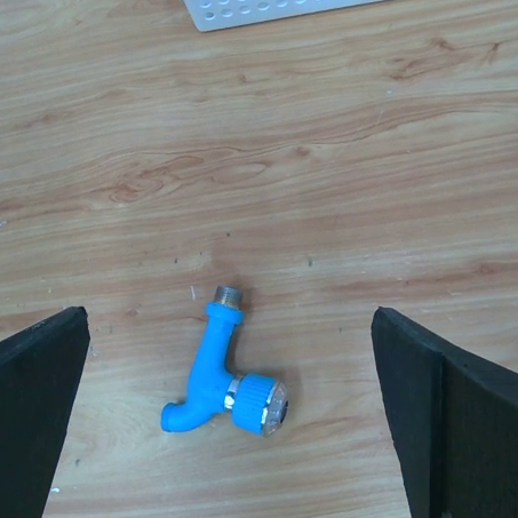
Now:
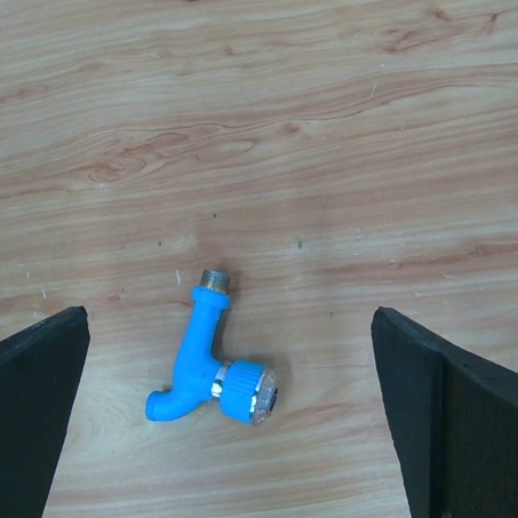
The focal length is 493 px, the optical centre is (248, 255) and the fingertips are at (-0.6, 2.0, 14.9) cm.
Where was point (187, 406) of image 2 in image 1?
[201, 418]
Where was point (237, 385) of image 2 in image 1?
[249, 397]
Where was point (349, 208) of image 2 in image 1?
[357, 228]
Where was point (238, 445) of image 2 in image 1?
[250, 456]
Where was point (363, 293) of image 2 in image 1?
[371, 309]
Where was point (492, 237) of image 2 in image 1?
[496, 256]
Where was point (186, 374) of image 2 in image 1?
[200, 387]
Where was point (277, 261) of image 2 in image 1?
[288, 278]
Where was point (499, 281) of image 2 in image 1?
[503, 299]
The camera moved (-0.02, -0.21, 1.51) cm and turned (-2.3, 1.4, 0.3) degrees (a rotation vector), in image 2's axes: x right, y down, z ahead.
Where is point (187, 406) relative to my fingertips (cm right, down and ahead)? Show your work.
In image 1: (201, 418)
Lens distortion: small
Corrected for the turn = (201, 418) rotated by (2.3, -1.4, -0.3) degrees = (190, 397)
Disparity in y = 397 - 406 = -9 px, too small to triangulate
Depth by eye ≈ 32.4 cm
Right of the camera = (x - centre x) × depth / focal length = (187 - 248) × 32.4 / 493 = -4.0 cm
Down from the camera = (y - centre y) × depth / focal length = (406 - 255) × 32.4 / 493 = 9.9 cm
Offset = (right, down, depth) - fingertips = (-4.0, 9.9, 32.4) - (-0.6, 2.0, 14.9) = (-3.4, 7.9, 17.5) cm
Between the fingers? no
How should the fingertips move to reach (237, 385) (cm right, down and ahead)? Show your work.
In image 1: (249, 397)
Lens distortion: small
Corrected for the turn = (249, 397) rotated by (2.3, -1.4, -0.3) degrees = (238, 376)
Disparity in y = 376 - 385 = -9 px, too small to triangulate
Depth by eye ≈ 30.7 cm
Right of the camera = (x - centre x) × depth / focal length = (237 - 248) × 30.7 / 493 = -0.7 cm
Down from the camera = (y - centre y) × depth / focal length = (385 - 255) × 30.7 / 493 = 8.1 cm
Offset = (right, down, depth) - fingertips = (-0.7, 8.1, 30.7) - (-0.6, 2.0, 14.9) = (-0.1, 6.1, 15.8) cm
Between the fingers? no
